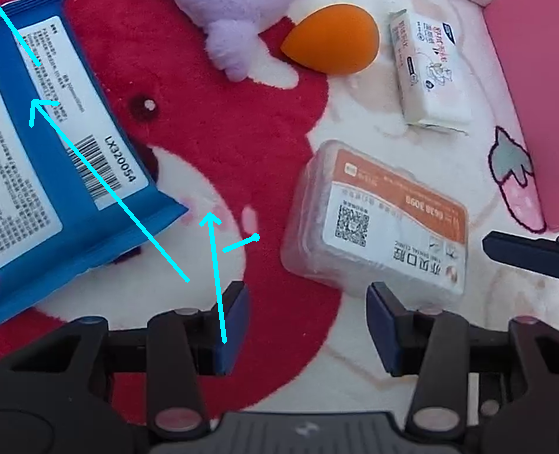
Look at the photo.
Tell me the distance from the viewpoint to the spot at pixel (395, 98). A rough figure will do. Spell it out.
ten inches

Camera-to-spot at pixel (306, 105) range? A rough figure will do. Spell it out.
nine inches

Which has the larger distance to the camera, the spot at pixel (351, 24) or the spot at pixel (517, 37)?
the spot at pixel (517, 37)

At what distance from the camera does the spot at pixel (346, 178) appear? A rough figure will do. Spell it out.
seven inches

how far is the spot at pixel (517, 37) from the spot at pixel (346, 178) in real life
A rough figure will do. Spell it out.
nine inches

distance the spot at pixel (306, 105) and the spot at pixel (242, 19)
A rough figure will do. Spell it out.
two inches

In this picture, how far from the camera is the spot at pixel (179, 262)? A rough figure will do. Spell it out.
seven inches

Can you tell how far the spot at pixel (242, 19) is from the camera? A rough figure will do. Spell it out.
seven inches

